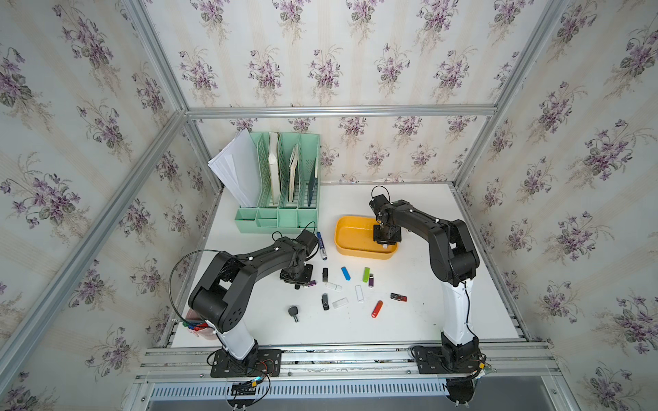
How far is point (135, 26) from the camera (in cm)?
72.8
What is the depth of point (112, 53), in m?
0.660
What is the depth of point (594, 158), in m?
0.651
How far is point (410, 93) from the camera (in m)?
0.952
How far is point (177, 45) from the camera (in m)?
0.801
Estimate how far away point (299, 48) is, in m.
0.836
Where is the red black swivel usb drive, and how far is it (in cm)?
(392, 296), 87.6 cm
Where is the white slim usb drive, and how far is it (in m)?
(360, 297), 0.873 m
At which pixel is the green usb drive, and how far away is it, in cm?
(367, 271), 93.3 cm
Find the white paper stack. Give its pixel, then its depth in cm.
(236, 162), 96.3 cm
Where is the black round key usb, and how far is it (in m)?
(292, 311), 0.819 m
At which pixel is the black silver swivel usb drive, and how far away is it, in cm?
(324, 298), 87.8 cm
